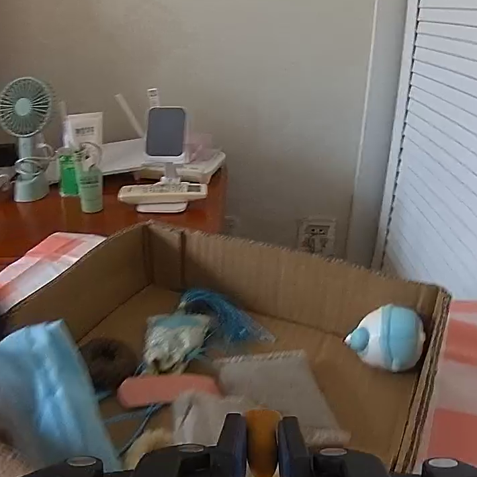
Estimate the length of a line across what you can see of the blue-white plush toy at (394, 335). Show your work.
Real size ≈ 4.8 cm
Edges: (367, 363), (417, 314)
Apparent size = √((417 − 367)² + (363 − 314)²) = 70 px
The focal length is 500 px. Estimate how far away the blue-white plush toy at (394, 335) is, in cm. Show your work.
Depth = focal length × real size / apparent size = 500 × 4.8 / 70 = 34.3 cm
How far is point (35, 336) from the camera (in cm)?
23.9
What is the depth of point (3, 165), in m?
0.835
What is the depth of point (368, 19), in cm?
82.8
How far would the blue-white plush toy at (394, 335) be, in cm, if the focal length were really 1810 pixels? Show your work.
Depth = focal length × real size / apparent size = 1810 × 4.8 / 70 = 124.1 cm
